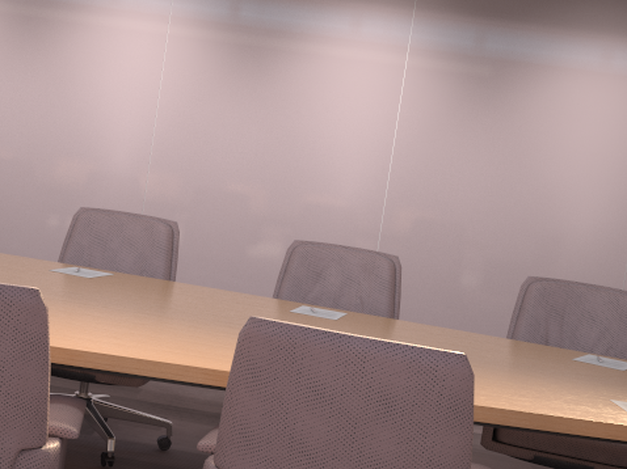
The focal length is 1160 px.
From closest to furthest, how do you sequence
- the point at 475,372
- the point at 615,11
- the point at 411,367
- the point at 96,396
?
the point at 411,367 → the point at 475,372 → the point at 96,396 → the point at 615,11

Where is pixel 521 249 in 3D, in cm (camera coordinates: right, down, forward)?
(132, 9, 762)

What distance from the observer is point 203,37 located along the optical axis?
7.55 metres

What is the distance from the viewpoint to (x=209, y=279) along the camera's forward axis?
301 inches

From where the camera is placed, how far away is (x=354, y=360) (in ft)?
7.69

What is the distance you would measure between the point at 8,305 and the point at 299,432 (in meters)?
0.65

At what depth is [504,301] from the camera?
7.65 metres

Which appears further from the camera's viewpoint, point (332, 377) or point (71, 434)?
point (71, 434)

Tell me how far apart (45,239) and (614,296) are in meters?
4.11

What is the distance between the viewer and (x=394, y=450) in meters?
2.38

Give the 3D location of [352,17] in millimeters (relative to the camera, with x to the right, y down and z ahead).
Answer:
(245, -1397, 7540)

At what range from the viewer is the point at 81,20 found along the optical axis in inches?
297

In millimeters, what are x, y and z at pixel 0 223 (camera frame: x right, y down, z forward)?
(-2091, -73, 7624)

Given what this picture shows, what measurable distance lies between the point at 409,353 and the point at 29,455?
32.7 inches

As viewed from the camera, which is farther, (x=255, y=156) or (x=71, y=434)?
(x=255, y=156)

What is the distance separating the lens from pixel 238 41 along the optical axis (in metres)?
7.55

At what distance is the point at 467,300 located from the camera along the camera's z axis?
7.65 meters

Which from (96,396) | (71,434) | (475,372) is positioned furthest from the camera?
(96,396)

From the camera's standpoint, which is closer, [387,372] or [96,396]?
[387,372]

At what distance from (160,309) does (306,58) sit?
13.6 ft

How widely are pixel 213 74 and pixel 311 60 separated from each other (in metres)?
0.64

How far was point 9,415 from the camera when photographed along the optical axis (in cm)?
237

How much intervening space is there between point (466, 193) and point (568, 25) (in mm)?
1229
